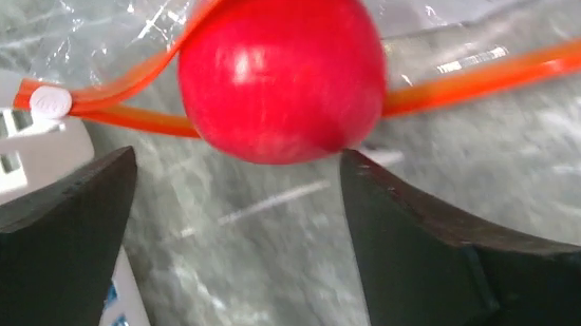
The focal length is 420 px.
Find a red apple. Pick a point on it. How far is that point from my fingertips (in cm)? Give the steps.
Where the fingertips would meet: at (236, 157), depth ≈ 14.9 cm
Red apple: at (281, 73), depth ≈ 12.9 cm
Ahead = object depth − fingertip depth = 12.9 − 14.9 = -2.0 cm
Right of the fingertips ≈ 1.5 cm
Down from the fingertips ≈ -2.8 cm
Straight-line distance = √(ahead² + right² + down²) = √((-2.0)² + 1.5² + (-2.8)²) = 3.8 cm
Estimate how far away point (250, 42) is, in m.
0.130
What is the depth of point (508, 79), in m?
0.169
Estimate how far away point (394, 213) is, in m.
0.091
